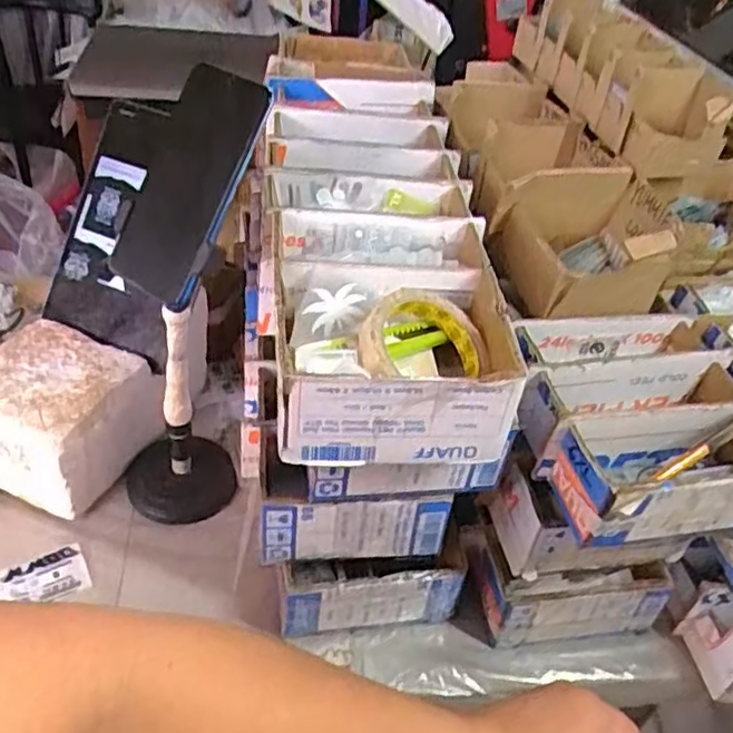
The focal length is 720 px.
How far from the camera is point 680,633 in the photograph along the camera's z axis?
2.124 feet

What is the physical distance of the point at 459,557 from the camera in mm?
626

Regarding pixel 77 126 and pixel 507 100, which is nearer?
pixel 507 100

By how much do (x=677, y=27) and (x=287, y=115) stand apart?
112.0cm

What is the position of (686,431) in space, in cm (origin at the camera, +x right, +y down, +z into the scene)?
(24.7, 5.0, 55.5)

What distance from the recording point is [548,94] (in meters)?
0.792

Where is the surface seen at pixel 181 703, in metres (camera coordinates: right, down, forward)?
(-0.081, 0.147, 0.314)

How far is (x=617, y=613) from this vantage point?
0.625 meters

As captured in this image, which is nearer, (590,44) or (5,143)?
(590,44)

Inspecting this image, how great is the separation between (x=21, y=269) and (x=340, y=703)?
45.98 inches

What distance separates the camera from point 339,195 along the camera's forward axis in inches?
24.53

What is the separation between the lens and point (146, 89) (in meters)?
1.461

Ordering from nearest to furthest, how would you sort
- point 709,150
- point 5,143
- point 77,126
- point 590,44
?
1. point 709,150
2. point 590,44
3. point 77,126
4. point 5,143

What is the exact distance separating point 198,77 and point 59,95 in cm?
176.6

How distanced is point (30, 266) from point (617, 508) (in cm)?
117.2

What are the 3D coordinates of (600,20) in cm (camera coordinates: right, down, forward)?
(23.9, -35.2, 73.2)

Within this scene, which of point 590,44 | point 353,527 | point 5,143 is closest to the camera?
point 353,527

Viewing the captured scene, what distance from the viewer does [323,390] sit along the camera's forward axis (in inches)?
16.97

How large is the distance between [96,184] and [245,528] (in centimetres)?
39.6

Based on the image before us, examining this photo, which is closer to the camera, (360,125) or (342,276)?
(342,276)

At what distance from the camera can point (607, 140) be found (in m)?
0.697

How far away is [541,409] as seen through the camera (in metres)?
0.581

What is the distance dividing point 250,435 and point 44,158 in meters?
2.213
